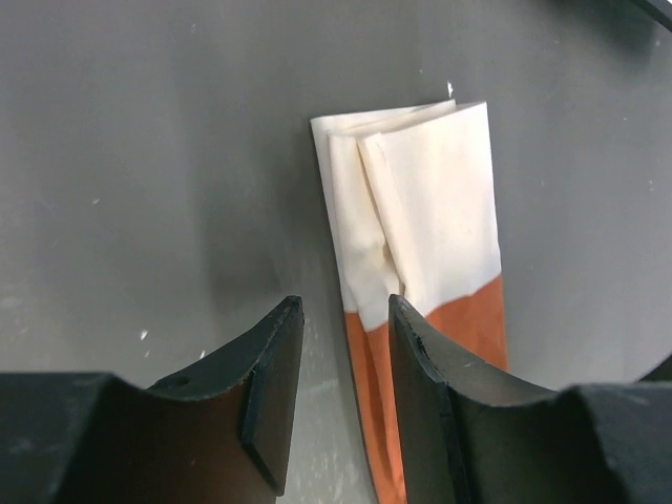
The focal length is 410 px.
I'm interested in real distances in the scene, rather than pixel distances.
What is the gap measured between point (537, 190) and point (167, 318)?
0.19 metres

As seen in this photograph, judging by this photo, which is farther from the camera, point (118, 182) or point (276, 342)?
point (118, 182)

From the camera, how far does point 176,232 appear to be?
0.446 feet

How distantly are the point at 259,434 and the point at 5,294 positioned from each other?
0.09m

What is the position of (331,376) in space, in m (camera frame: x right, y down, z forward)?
(-0.004, 0.052, 0.174)

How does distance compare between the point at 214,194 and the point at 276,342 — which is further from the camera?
the point at 214,194

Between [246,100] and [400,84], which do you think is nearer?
[246,100]

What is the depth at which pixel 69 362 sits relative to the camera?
0.417 feet

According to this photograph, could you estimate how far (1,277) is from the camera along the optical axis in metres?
0.12

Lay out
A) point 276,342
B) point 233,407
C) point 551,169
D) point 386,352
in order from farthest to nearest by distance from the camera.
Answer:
point 551,169 > point 386,352 > point 276,342 > point 233,407

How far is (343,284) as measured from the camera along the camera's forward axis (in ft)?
0.53

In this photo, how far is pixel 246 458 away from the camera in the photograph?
7.1 centimetres

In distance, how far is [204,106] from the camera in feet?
0.44

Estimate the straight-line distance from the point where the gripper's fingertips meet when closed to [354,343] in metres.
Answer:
0.03

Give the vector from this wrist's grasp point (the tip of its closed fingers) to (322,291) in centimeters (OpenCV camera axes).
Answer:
(-0.8, -0.4, 1.6)

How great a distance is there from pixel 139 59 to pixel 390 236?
0.325 feet

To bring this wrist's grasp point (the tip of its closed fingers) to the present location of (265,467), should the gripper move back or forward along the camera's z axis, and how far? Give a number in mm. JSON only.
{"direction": "back", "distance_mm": 66}

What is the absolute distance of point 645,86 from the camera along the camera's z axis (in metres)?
0.25

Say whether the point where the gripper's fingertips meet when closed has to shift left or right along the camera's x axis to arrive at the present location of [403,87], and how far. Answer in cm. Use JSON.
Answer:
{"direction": "right", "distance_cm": 2.5}

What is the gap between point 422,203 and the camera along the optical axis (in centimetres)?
15.7

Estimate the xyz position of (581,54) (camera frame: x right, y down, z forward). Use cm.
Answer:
(12.7, -10.5, 21.5)

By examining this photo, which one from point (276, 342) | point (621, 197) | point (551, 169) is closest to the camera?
point (276, 342)

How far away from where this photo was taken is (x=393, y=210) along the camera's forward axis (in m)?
0.15

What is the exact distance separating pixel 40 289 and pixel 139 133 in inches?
2.16

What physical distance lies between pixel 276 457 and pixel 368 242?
3.12 inches

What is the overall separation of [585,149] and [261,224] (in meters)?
0.19

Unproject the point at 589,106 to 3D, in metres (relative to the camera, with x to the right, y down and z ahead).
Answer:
(0.138, -0.081, 0.225)
